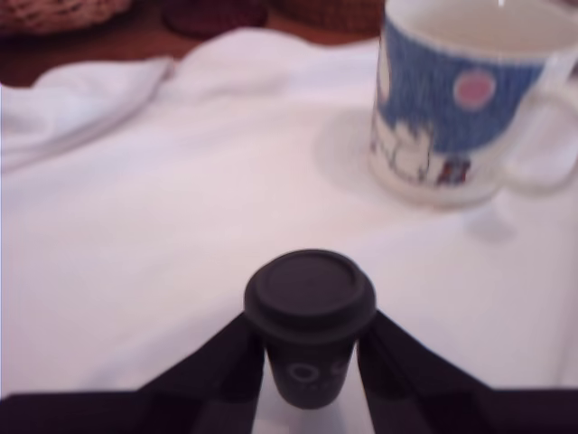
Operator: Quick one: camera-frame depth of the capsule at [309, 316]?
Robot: 8.7 cm
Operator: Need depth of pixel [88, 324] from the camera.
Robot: 14.7 cm
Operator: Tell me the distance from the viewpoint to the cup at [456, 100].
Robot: 15.7 cm
